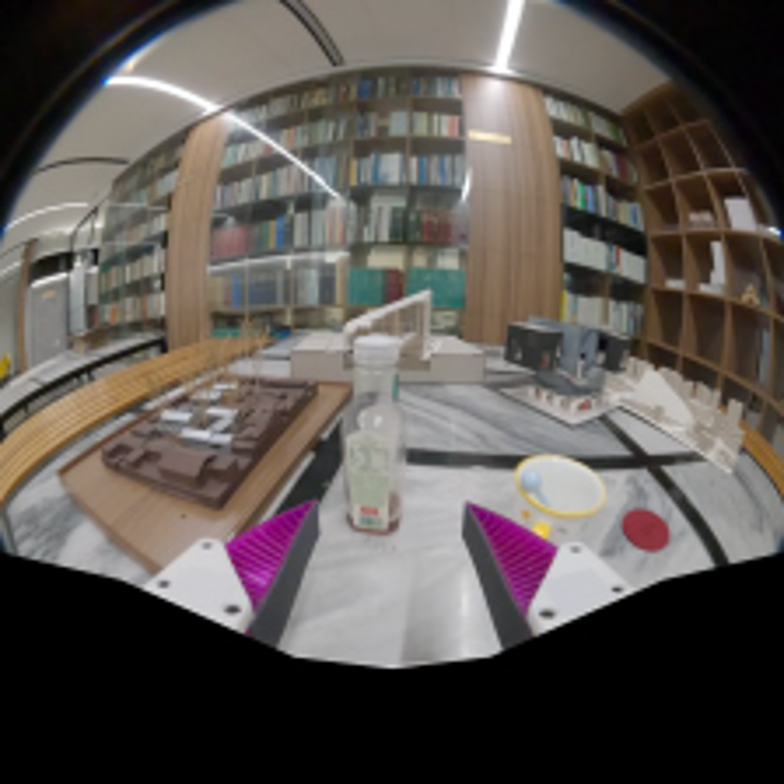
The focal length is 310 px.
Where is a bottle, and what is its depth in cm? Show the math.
Pixel: (372, 442)
Endpoints: (344, 435), (400, 435)
Apparent span = 400 - 344 = 56 px
Actual span ≈ 5.2 cm
Distance from the camera = focal length · actual span / apparent span = 310 · 5.2 / 56 = 28.8 cm
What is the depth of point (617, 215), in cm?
169.6
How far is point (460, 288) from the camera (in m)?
2.13
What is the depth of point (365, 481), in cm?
28.8
